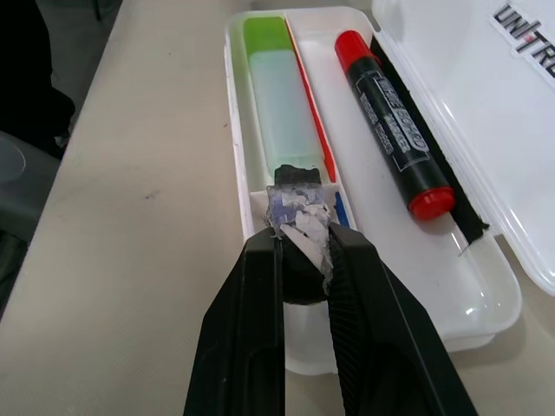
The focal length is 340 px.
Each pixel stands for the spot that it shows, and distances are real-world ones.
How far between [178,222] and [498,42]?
0.532 ft

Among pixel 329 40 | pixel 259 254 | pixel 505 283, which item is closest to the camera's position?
pixel 259 254

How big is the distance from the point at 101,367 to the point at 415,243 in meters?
0.138

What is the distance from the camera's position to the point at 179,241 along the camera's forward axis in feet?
0.509

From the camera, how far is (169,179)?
174mm

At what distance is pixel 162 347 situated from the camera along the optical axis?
129 mm

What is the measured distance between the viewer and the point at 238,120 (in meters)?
0.173

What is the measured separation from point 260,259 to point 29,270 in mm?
131

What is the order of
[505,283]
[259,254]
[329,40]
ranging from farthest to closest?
[329,40], [505,283], [259,254]

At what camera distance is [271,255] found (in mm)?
74

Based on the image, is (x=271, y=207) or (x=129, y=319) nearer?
(x=271, y=207)

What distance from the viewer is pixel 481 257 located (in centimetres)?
14.4

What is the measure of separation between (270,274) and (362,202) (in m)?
0.106

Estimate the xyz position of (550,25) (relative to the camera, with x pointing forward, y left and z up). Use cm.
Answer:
(12.6, -10.4, 6.8)

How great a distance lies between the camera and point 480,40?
152mm

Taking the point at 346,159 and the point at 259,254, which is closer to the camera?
the point at 259,254

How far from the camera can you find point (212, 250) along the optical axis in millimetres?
152

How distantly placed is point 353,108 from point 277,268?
0.506 ft

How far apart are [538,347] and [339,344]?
0.321 ft

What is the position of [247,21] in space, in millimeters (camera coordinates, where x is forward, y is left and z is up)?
(191, 14, 105)

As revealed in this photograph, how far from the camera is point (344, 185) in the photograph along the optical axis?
17.0 centimetres

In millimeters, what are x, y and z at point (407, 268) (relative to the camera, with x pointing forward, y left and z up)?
(145, -57, -26)

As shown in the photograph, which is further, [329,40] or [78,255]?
[329,40]
